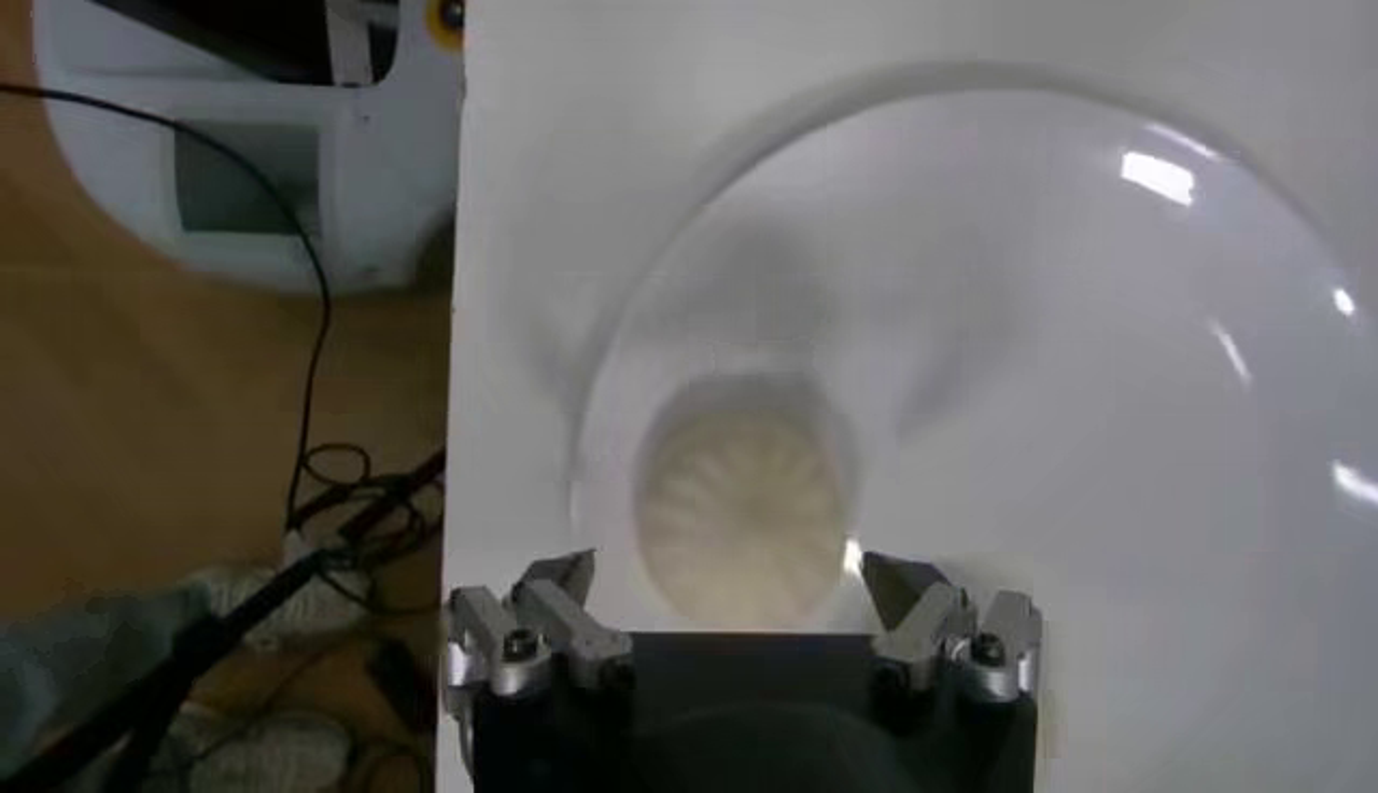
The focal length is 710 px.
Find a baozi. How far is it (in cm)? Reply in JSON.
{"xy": [743, 496], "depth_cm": 23.9}
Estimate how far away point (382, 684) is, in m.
1.036
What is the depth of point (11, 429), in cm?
105.0
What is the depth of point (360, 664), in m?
1.036
